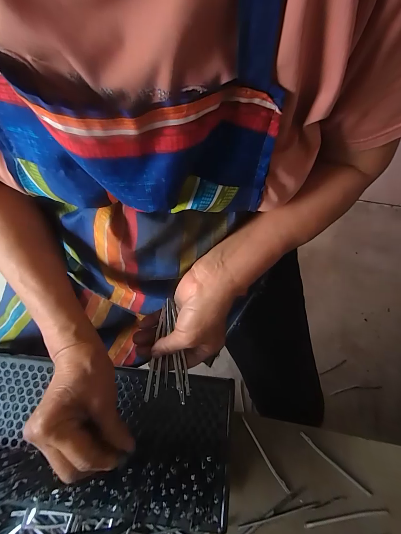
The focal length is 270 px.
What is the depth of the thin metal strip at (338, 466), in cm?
36.7
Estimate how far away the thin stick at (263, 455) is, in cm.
37.6
